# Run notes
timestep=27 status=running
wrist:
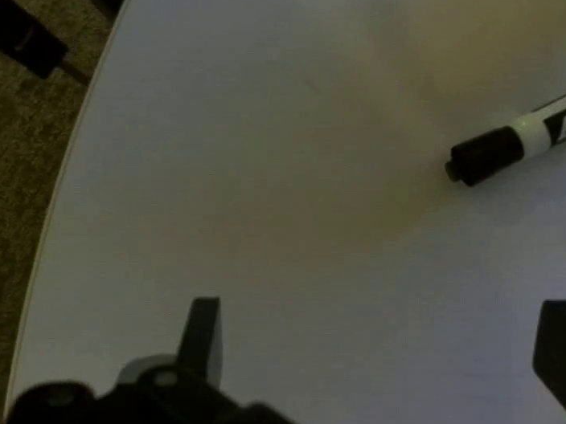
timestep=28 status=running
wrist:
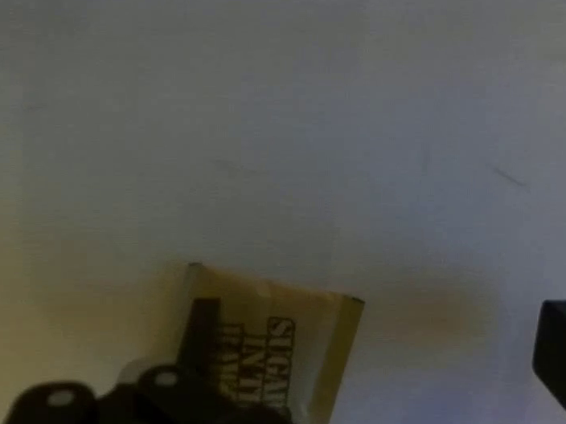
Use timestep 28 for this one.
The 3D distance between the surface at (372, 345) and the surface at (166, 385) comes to 7.6 centimeters.
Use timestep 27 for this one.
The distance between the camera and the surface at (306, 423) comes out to 25.2 centimeters.
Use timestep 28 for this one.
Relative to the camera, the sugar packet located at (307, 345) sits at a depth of 16.8 centimeters.
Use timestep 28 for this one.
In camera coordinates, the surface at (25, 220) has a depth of 16.0 centimeters.
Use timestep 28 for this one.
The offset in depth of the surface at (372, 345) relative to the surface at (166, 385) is 5.8 centimeters.
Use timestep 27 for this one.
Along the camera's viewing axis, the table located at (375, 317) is 25.1 centimeters out.
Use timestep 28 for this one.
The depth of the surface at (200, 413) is 10.1 centimeters.
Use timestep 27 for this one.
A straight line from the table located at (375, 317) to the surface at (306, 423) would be 5.5 centimeters long.
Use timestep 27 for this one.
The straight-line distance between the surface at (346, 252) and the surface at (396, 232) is 2.3 centimeters.
